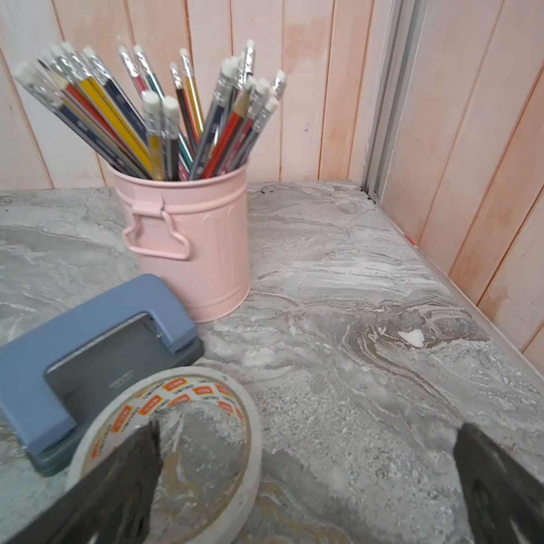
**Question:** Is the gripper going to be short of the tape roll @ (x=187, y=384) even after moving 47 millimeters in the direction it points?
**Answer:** yes

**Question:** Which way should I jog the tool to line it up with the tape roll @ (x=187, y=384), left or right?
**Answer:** The tape roll @ (x=187, y=384)? left.

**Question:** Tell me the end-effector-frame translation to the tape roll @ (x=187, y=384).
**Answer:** You'd move 78 millimeters to the left, 60 millimeters down and 80 millimeters forward.

